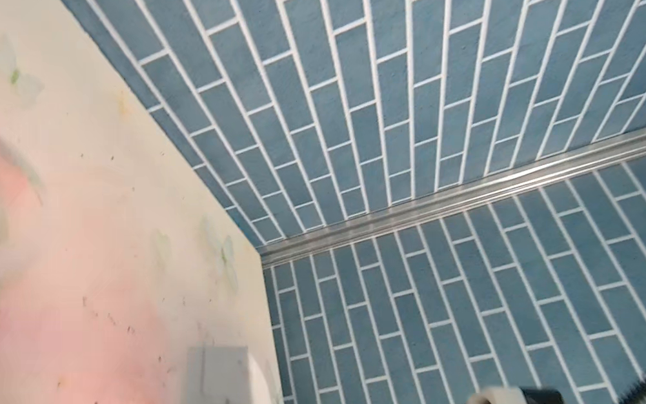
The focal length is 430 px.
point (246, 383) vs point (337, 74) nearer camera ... point (246, 383)
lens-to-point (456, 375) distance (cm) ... 73.1
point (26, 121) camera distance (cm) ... 25.6
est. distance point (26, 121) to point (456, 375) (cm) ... 69.3
